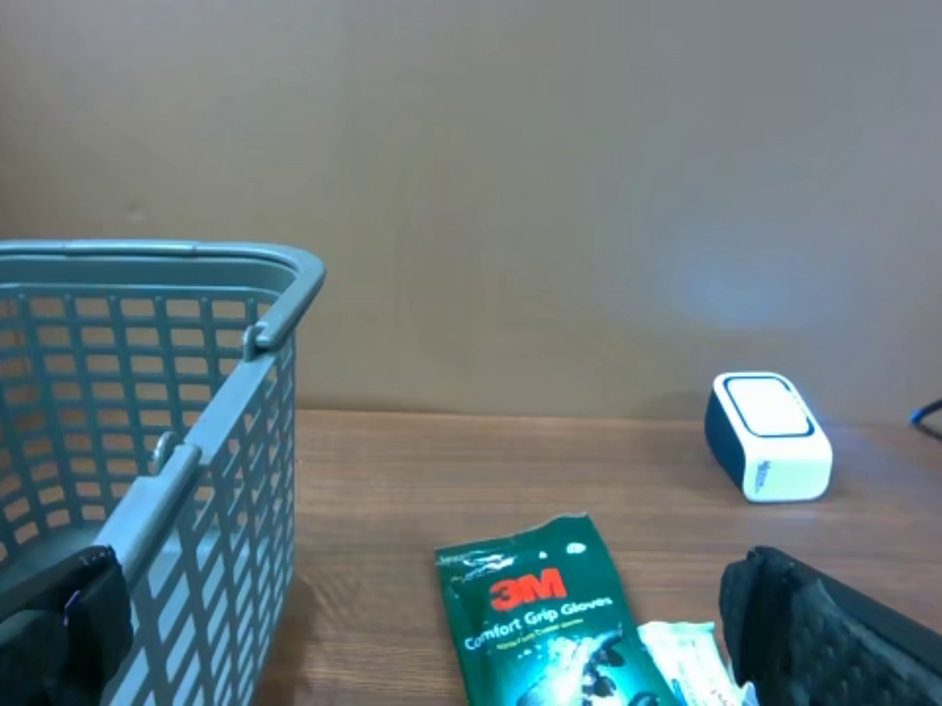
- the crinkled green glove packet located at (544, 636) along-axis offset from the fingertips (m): 0.243
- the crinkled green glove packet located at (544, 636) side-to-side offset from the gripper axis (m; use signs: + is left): -0.077
